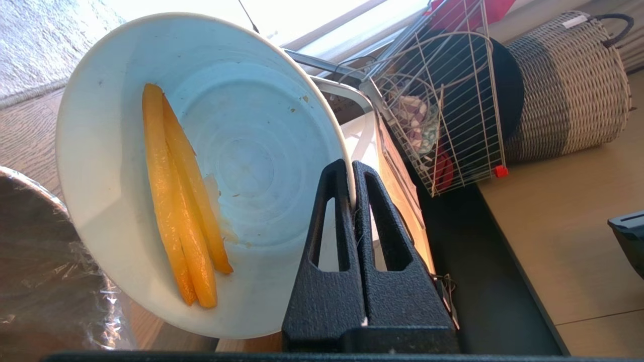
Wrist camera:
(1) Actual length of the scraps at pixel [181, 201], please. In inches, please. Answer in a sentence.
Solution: Lengthwise, the scraps at pixel [181, 201] comes in at around 4.0 in.
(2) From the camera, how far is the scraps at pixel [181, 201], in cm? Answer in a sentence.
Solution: The estimated depth of the scraps at pixel [181, 201] from the camera is 14.9 cm.
